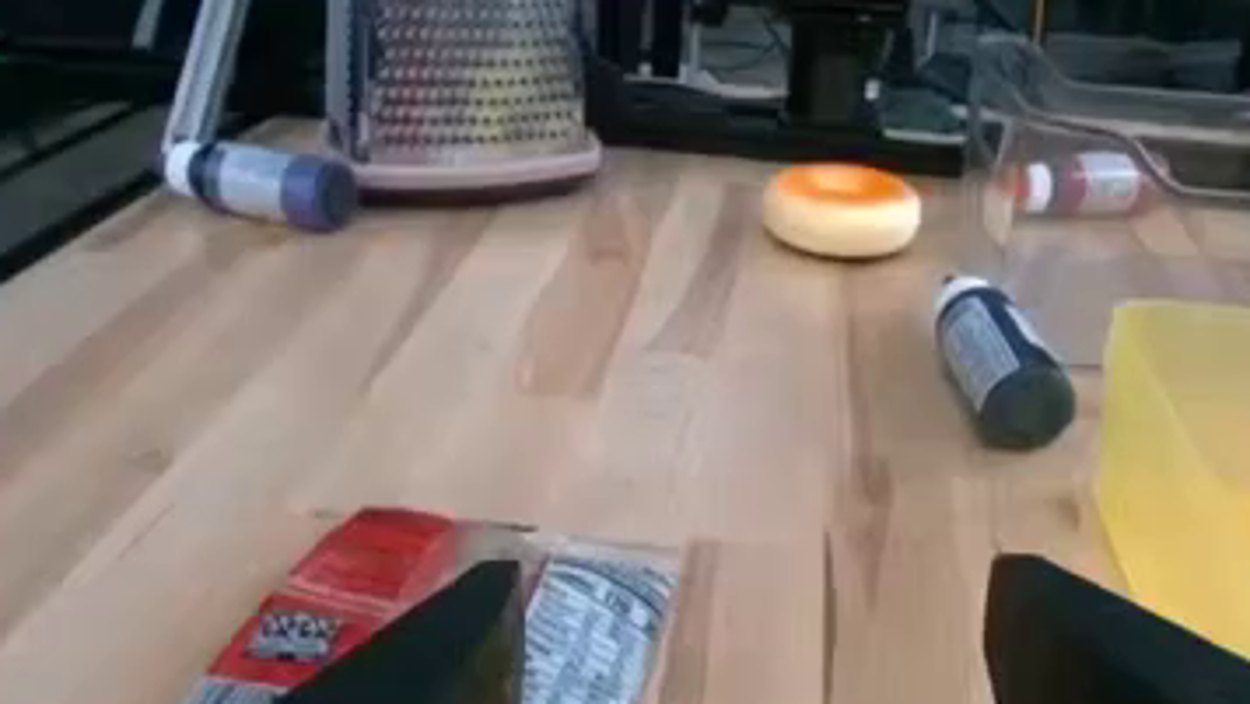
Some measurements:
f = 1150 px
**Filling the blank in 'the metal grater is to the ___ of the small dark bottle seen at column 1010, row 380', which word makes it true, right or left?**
Left.

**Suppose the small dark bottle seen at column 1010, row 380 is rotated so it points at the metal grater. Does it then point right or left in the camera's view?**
Left.

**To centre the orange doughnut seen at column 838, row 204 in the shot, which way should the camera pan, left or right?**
Right.

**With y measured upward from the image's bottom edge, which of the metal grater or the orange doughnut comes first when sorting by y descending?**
The metal grater.

